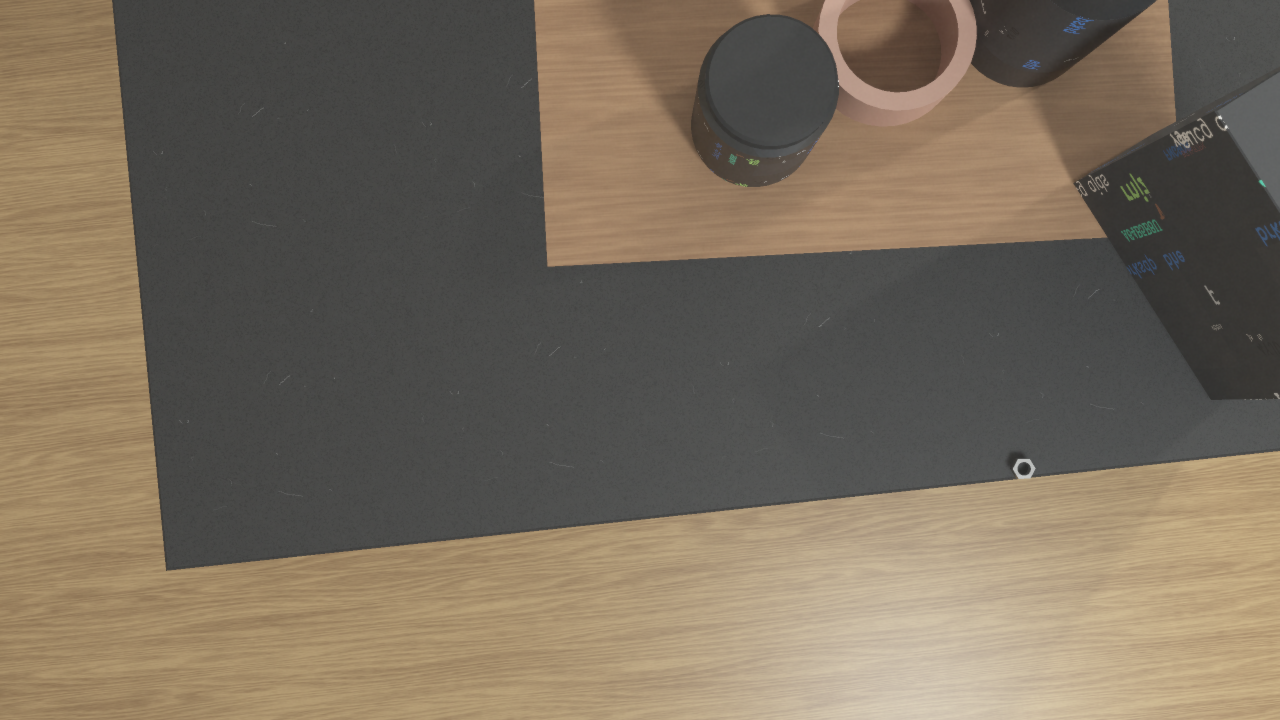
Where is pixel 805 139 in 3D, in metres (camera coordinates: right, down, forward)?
(0.095, -0.126, 0.770)

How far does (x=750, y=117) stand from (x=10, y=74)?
1390 mm

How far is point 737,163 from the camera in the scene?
80.9 cm

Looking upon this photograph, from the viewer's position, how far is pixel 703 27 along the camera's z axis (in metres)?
0.887

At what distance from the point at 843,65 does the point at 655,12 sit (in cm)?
13.5

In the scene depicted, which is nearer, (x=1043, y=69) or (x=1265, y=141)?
(x=1265, y=141)

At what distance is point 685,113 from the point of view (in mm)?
885

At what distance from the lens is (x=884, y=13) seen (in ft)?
2.912

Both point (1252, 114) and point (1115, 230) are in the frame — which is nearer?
point (1252, 114)

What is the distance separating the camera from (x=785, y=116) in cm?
75.4

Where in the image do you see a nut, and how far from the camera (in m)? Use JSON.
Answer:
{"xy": [1029, 471], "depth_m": 0.873}

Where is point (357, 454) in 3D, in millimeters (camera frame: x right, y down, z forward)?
(-184, 62, 878)

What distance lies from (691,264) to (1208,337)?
324mm

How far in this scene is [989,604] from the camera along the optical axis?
176.3 centimetres

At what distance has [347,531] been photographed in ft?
2.875

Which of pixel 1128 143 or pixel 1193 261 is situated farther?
pixel 1128 143

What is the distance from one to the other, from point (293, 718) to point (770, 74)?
4.250ft

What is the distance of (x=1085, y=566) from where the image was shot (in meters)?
1.765
